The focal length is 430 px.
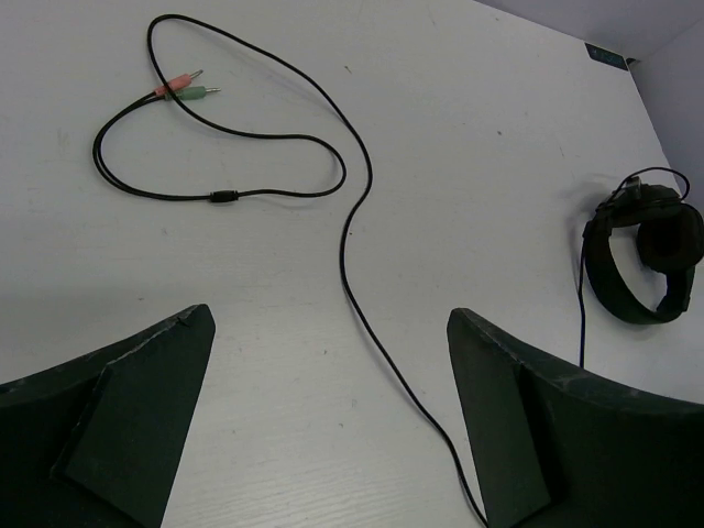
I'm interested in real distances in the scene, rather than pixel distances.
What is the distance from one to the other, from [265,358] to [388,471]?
5.09 inches

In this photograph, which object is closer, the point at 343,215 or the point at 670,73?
the point at 343,215

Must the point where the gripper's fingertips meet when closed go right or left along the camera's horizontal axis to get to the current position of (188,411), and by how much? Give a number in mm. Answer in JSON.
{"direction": "left", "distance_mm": 41}

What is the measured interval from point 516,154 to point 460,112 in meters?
0.089

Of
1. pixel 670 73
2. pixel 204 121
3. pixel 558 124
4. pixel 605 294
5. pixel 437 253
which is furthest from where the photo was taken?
pixel 670 73

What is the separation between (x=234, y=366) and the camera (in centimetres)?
30.5

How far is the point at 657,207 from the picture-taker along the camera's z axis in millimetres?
509

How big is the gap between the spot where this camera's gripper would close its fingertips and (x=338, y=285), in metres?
0.212

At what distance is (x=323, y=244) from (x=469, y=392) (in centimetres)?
25.5

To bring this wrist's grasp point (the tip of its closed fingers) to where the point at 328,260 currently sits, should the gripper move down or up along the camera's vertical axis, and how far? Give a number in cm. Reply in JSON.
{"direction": "up", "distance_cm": 2.3}

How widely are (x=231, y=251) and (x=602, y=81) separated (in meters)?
0.685

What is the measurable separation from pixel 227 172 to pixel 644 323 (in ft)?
1.646

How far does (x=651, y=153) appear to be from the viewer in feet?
2.261

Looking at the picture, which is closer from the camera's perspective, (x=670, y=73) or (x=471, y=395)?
(x=471, y=395)

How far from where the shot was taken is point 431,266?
0.413 metres

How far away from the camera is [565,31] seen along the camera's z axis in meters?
0.687

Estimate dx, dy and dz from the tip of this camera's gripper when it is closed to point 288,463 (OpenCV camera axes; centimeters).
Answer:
(-3.3, 12.0, 15.1)

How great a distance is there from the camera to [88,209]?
0.967 feet

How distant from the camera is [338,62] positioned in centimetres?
44.5

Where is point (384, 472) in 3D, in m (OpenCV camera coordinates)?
(0.031, 0.156, 0.328)

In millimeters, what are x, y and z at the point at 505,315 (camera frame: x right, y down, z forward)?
(163, 47, 435)

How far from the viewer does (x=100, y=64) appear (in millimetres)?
331

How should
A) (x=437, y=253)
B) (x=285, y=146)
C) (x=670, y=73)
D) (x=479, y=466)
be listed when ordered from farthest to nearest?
(x=670, y=73) → (x=437, y=253) → (x=285, y=146) → (x=479, y=466)

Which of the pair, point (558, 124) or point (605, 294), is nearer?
point (605, 294)

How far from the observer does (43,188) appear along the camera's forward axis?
11.28 inches

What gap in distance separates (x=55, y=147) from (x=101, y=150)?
0.093 ft

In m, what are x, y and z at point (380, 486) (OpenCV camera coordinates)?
(0.027, 0.164, 0.323)
